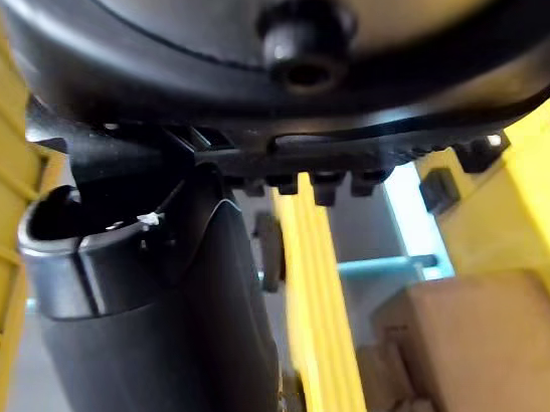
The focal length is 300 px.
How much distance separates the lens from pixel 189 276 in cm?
6.2

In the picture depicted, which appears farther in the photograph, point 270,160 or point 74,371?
point 270,160

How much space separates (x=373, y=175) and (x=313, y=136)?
3.5 cm

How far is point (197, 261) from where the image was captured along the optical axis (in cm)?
6.4

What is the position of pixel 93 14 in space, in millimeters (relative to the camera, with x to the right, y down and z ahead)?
(-29, -31, 50)

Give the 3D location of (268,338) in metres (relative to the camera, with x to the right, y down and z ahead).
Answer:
(-0.002, 0.039, 0.087)

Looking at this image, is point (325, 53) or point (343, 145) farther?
point (343, 145)

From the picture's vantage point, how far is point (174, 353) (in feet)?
0.193

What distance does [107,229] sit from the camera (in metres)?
0.060

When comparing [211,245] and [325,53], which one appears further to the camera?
[211,245]

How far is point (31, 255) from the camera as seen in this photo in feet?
0.177

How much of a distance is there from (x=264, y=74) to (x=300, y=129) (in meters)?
0.013

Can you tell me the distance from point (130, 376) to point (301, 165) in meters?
0.063

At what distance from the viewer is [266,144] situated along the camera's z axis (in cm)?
7.0

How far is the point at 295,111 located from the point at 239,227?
39 mm

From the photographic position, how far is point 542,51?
0.053 meters

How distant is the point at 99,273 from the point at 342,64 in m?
0.056

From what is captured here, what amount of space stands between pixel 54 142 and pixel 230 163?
0.139 feet

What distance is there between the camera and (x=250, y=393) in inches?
2.88

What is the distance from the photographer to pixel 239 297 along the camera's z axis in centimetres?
7.5

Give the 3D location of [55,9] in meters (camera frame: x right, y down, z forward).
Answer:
(-0.035, -0.031, 0.049)
